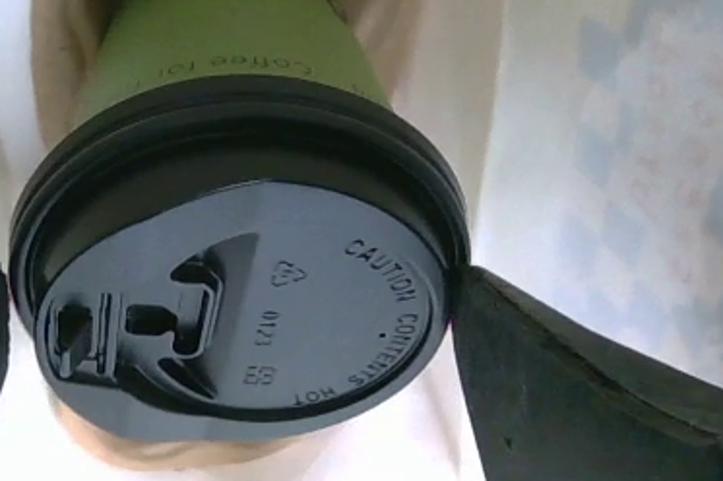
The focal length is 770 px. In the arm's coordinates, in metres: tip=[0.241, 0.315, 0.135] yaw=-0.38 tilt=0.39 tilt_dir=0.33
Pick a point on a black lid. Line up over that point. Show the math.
Black lid: at (237, 249)
Going straight down, the gripper lands at: (227, 282)
Offset right in the image ≈ -0.002 m
Offset up in the image ≈ 0.022 m
Image right, in the arm's axes = (cos(yaw), sin(yaw)) = (cos(-0.38), sin(-0.38)) = (0.929, -0.371)
Image up, in the arm's axes = (-sin(yaw), cos(yaw)) = (0.371, 0.929)
Move = offset right × image right + offset up × image up = -0.002 × (0.929, -0.371) + 0.022 × (0.371, 0.929) = (0.006, 0.021) m
Target = tip + move = (0.241, 0.315) + (0.006, 0.021) = (0.247, 0.336) m
Length of the move = √(0.006² + 0.021²) = 0.022 m
Lined up before moving (within 0.02 m)? 0.022 ≥ 0.02, so no
